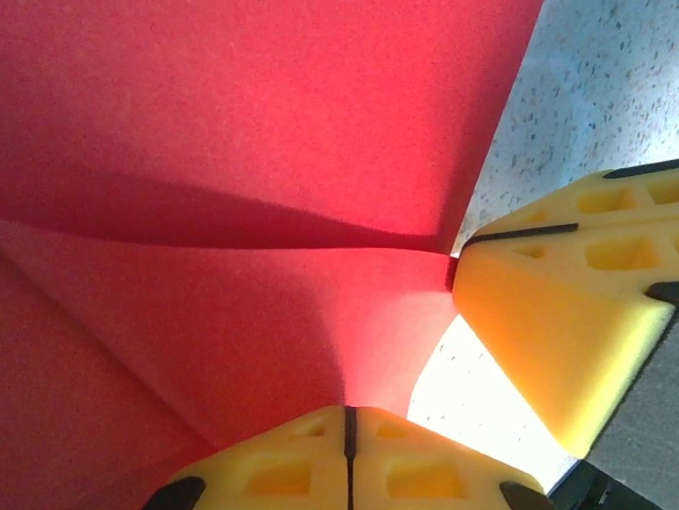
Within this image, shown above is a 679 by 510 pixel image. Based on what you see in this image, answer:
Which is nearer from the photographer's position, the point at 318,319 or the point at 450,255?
the point at 318,319

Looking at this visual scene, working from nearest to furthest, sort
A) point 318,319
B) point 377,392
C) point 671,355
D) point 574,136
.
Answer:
1. point 671,355
2. point 318,319
3. point 377,392
4. point 574,136

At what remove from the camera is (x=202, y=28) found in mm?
56

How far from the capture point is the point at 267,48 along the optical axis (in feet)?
0.205

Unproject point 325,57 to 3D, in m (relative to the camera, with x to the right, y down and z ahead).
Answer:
(-0.002, -0.030, 0.069)

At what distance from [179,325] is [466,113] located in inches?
2.73

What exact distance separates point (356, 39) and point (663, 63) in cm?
14.1

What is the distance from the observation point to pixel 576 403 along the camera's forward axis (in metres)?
0.074

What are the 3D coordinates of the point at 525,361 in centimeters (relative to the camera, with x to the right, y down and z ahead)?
(3.5, 2.0, 8.3)

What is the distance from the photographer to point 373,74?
0.248ft

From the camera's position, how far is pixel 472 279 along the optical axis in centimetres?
9.3

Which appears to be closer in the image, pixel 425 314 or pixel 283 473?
pixel 283 473

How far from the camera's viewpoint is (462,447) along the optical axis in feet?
0.234

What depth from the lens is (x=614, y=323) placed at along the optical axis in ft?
0.212

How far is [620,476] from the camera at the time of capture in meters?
0.077

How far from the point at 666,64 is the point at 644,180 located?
0.321 ft

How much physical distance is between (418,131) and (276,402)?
5.9 centimetres

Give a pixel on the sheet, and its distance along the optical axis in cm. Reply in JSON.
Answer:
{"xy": [241, 161], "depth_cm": 6.6}
